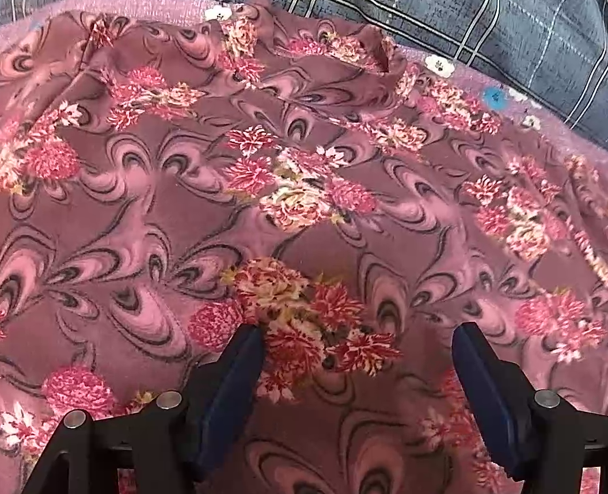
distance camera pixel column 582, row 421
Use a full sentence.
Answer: Relative to the camera, pixel column 582, row 421 sits at a depth of 5.8 cm.
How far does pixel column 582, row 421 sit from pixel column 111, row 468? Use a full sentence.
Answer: Pixel column 111, row 468 and pixel column 582, row 421 are 11.8 cm apart.
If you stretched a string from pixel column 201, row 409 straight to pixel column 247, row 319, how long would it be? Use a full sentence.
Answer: distance from pixel column 201, row 409 to pixel column 247, row 319 is roughly 5.3 cm
